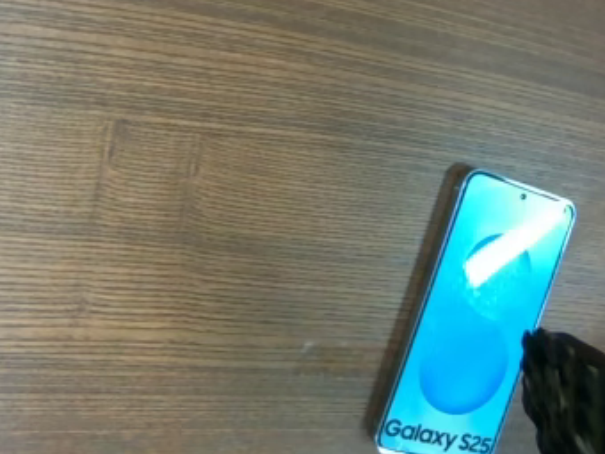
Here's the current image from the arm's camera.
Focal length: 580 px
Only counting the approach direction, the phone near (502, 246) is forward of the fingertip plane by 167 millimetres.
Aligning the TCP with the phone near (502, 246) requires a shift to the right.
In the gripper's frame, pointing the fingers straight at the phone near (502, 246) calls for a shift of 118 millimetres right and 96 millimetres down.
